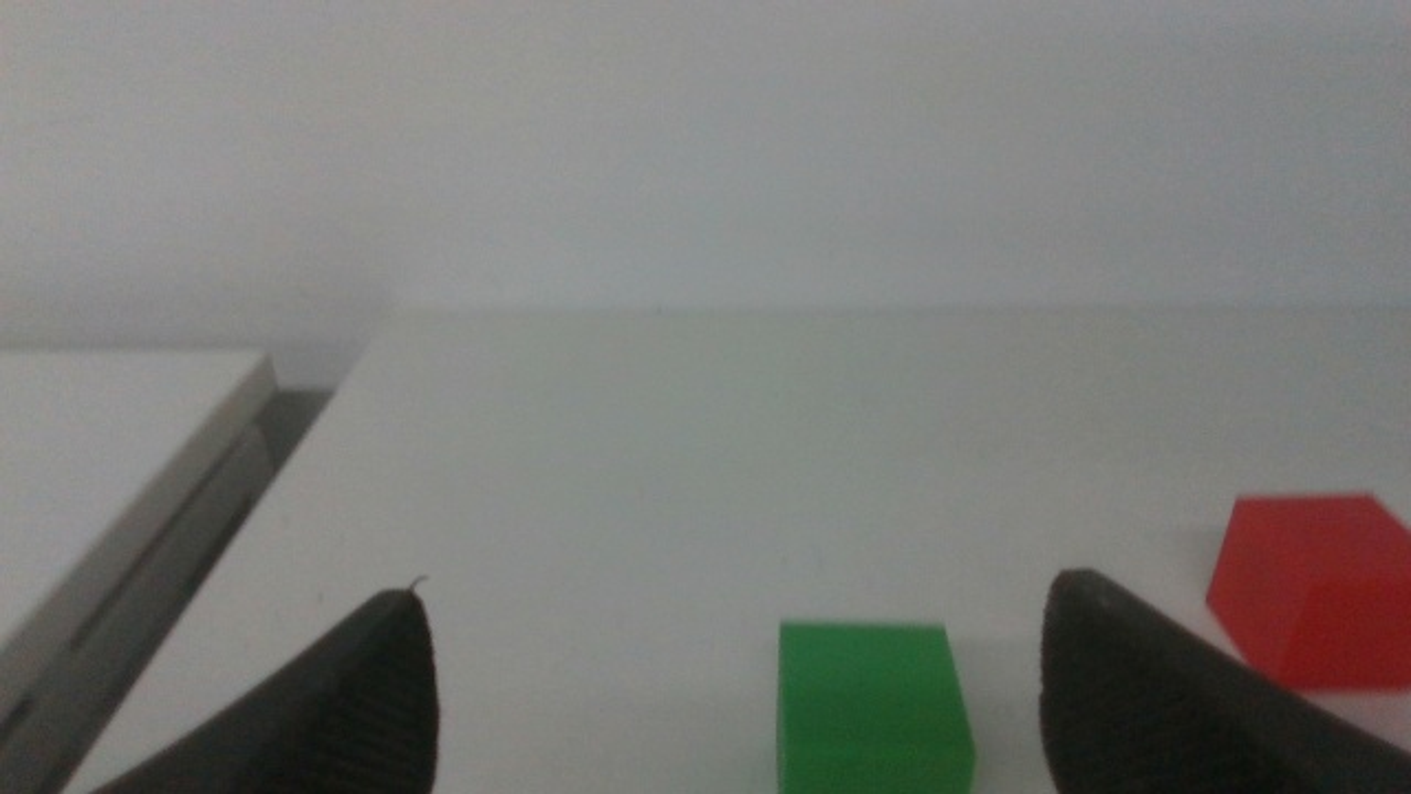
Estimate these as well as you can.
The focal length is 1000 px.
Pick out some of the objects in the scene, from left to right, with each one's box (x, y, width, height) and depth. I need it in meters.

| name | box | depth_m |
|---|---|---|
| green cube | [778, 622, 196, 172] | 0.284 |
| red cube | [1208, 494, 203, 196] | 0.338 |

